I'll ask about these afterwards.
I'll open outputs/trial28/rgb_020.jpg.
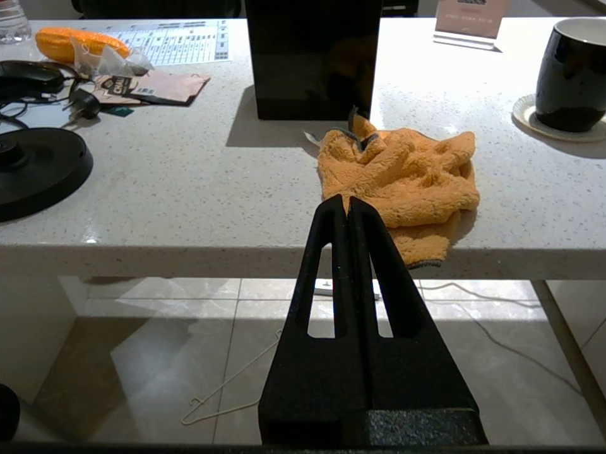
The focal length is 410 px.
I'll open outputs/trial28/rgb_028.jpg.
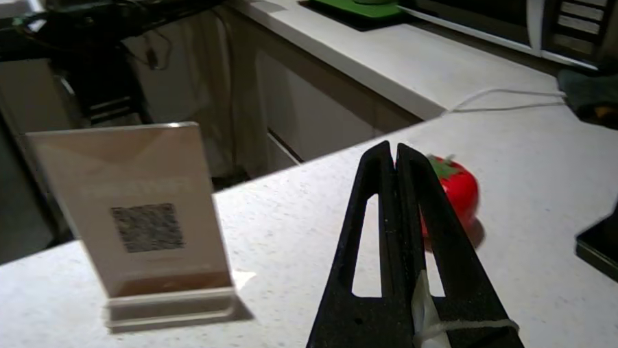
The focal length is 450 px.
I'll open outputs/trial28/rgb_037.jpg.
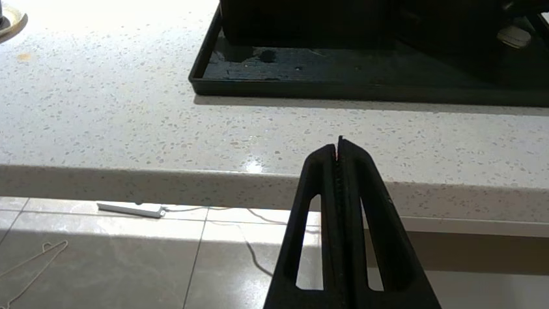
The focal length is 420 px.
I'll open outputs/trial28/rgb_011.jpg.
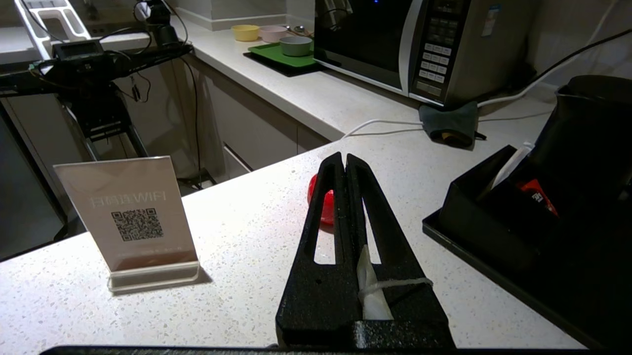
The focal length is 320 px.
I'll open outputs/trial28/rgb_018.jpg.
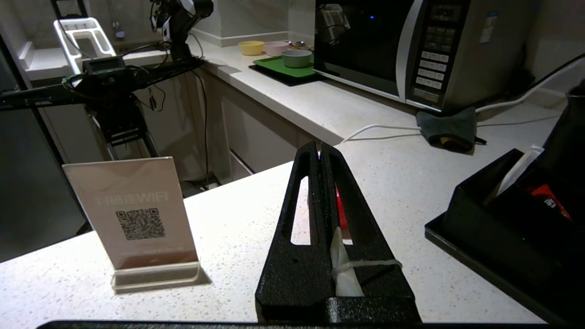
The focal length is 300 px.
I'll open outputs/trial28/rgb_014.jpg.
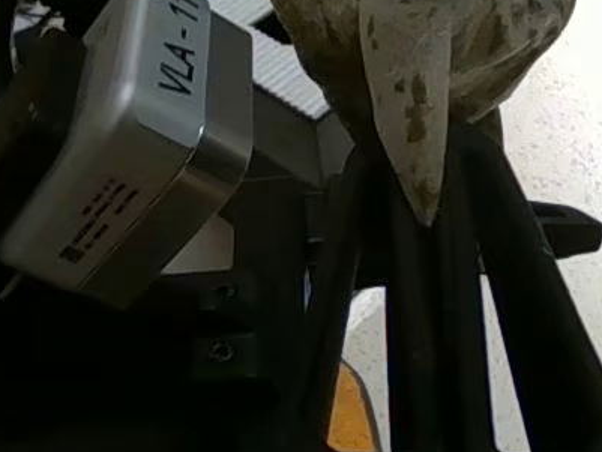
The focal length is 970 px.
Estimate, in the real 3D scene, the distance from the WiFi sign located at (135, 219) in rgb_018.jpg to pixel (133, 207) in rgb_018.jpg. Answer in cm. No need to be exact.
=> 2cm
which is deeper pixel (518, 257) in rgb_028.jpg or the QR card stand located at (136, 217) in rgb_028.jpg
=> pixel (518, 257) in rgb_028.jpg
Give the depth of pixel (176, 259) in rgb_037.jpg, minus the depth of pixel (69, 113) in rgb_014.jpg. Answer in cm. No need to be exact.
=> 107cm
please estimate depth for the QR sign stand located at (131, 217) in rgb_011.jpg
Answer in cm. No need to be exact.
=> 34cm
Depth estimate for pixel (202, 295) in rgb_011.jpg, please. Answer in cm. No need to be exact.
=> 37cm
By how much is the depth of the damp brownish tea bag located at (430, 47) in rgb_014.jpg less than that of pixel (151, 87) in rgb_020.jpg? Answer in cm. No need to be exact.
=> 44cm
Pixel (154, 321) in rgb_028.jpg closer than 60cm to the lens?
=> yes
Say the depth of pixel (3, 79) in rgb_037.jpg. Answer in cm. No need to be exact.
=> 40cm
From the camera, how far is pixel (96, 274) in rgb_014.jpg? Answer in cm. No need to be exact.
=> 18cm
